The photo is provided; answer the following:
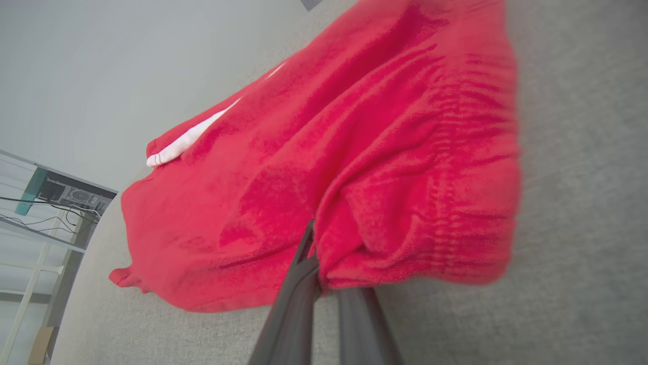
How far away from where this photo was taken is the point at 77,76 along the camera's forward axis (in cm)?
52.4

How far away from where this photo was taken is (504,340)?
7.5 cm

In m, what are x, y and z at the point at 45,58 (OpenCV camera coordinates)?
(-0.568, -0.252, 0.478)

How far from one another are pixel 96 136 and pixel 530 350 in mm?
930

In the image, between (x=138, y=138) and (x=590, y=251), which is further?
(x=138, y=138)

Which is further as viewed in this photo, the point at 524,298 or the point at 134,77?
the point at 134,77

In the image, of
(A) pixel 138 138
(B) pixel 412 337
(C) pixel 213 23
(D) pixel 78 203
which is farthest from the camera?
(D) pixel 78 203

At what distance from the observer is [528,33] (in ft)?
0.337

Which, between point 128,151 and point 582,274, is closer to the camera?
point 582,274

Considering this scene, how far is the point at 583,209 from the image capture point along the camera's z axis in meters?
0.074

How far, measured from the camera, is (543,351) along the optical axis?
0.068 meters

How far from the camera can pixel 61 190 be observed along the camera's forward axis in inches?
41.04

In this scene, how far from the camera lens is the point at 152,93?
58.9 cm

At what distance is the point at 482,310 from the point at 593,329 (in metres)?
0.028

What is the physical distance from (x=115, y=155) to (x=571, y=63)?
3.182 ft

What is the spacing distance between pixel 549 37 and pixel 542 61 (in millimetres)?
13

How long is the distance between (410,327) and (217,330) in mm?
112

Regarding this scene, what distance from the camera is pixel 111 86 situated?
55.7cm

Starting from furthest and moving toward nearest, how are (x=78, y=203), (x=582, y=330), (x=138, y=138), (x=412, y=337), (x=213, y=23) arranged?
(x=78, y=203) > (x=138, y=138) > (x=213, y=23) > (x=412, y=337) > (x=582, y=330)

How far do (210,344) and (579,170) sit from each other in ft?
0.629

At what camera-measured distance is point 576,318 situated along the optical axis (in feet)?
0.220

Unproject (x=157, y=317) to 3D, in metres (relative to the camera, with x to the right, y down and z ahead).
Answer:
(-0.127, 0.106, 0.188)

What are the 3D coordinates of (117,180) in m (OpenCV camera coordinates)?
(-0.693, -0.002, 0.830)
